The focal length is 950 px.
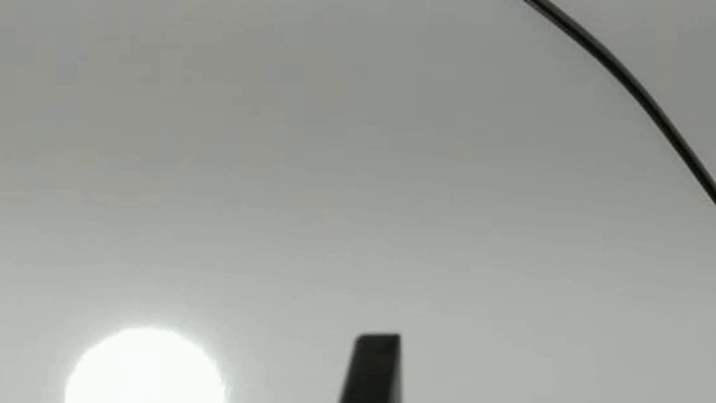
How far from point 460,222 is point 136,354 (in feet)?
0.536

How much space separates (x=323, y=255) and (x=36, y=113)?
0.437ft

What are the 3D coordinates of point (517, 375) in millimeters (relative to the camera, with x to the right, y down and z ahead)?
(76, 84, 445)

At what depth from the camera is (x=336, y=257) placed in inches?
17.13

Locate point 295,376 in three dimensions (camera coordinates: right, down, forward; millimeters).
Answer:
(-29, 83, 454)

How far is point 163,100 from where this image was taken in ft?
1.380

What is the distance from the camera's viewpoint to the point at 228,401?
46.0 cm

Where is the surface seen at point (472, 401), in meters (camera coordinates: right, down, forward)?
(0.055, 0.097, 0.450)

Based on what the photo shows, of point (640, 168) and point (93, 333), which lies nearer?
point (640, 168)

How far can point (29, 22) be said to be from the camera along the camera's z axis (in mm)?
416

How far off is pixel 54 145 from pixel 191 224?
65 millimetres

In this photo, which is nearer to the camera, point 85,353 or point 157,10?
point 157,10

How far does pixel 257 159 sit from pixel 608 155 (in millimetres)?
153

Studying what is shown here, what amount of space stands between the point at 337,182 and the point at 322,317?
0.214 ft

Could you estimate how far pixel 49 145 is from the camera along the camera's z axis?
43.0 centimetres

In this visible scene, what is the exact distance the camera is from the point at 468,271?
432mm

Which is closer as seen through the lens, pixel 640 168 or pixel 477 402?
pixel 640 168

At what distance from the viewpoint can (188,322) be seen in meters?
0.450

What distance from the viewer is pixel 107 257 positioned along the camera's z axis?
44.3 cm

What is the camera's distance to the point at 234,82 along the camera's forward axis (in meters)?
0.416

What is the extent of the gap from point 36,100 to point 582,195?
236 millimetres
